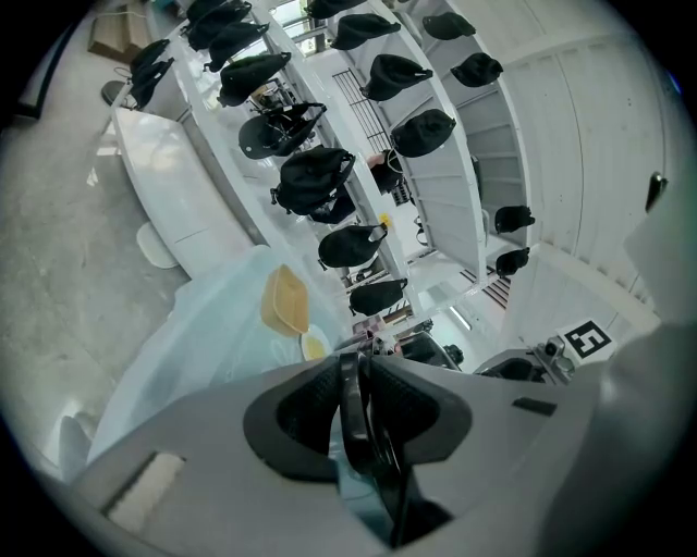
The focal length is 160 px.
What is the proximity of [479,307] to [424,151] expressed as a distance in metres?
4.07

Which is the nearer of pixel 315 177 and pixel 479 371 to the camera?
pixel 479 371

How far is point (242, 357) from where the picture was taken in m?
0.20

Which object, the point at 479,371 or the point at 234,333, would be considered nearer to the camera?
the point at 479,371

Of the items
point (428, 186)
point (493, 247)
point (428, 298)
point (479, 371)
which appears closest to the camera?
point (479, 371)

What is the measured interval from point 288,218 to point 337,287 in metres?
0.56

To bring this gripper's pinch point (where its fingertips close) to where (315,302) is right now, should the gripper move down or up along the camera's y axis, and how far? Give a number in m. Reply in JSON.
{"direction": "down", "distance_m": 0.040}

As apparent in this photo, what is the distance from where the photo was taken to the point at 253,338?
0.24 m

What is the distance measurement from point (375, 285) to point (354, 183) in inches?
16.38

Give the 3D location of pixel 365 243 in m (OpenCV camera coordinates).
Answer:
(0.049, -0.116, 0.567)

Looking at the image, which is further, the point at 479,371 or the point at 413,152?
the point at 413,152

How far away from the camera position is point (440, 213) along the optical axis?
927 millimetres

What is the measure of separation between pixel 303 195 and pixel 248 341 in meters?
0.41

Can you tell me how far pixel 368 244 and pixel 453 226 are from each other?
625 millimetres

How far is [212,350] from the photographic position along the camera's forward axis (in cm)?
16.6

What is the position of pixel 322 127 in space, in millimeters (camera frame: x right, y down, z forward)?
(-95, -501, 439)

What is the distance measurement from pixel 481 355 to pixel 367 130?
624.9 centimetres

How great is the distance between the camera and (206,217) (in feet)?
2.20

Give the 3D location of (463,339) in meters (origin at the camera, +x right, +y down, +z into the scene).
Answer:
(2.965, 1.694, 3.710)

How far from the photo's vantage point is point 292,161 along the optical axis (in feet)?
1.32

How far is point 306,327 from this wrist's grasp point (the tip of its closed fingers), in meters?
0.27

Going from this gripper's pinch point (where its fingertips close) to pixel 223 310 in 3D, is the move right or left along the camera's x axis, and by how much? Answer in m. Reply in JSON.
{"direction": "left", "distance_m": 0.203}

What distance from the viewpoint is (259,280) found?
12.74 inches

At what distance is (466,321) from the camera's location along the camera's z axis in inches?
151.47

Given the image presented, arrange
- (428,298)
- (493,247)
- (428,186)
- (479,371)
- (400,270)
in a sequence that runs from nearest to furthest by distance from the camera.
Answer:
(479,371) → (400,270) → (428,186) → (493,247) → (428,298)

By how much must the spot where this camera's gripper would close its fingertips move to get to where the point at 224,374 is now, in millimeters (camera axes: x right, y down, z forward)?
(-172, 75, 53)

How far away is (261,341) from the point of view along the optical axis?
0.26 m
